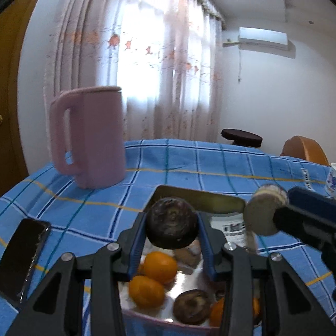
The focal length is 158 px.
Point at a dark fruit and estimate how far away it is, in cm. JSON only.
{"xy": [171, 222], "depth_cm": 10.4}
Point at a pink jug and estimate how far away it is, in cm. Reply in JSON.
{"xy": [88, 136], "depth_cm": 27.0}
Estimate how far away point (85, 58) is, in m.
0.614
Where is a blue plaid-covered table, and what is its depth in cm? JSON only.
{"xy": [202, 165], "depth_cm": 41.1}
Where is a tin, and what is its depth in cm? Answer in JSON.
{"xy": [199, 199], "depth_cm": 25.7}
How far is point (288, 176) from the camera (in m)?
0.394
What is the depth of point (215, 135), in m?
2.440
